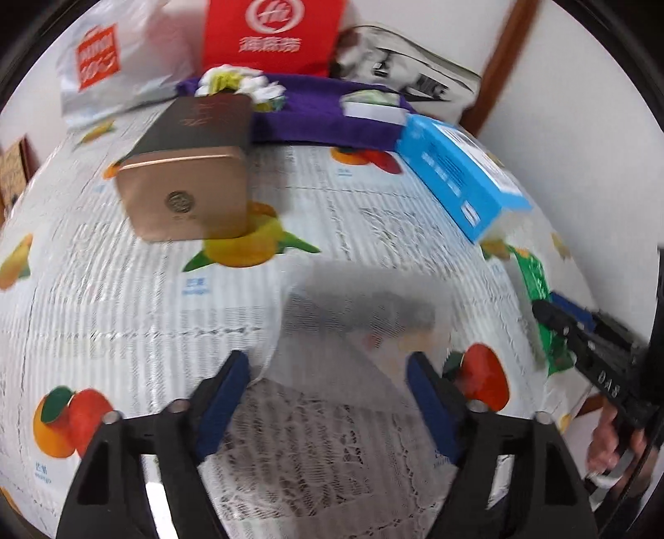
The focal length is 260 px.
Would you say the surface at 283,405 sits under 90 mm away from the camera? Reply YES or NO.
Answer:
NO
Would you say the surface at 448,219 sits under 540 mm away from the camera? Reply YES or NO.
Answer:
YES
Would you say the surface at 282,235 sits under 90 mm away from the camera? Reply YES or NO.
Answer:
NO
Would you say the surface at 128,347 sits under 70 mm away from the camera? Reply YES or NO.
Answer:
NO
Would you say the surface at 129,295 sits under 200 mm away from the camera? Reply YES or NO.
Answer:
YES
